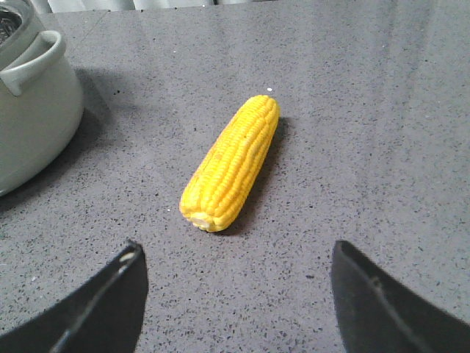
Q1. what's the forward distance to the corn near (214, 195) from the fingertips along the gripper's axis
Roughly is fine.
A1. Around 16 cm to go.

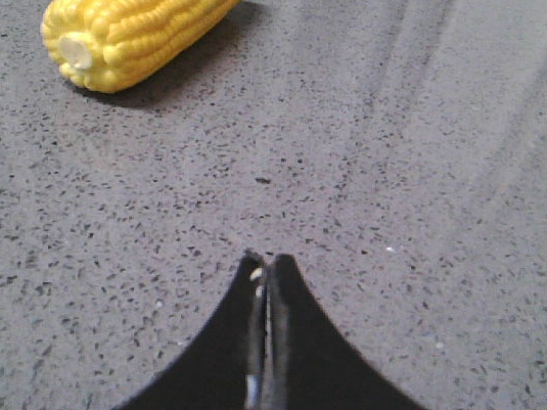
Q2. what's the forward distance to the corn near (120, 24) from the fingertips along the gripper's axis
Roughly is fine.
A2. Around 12 cm to go.

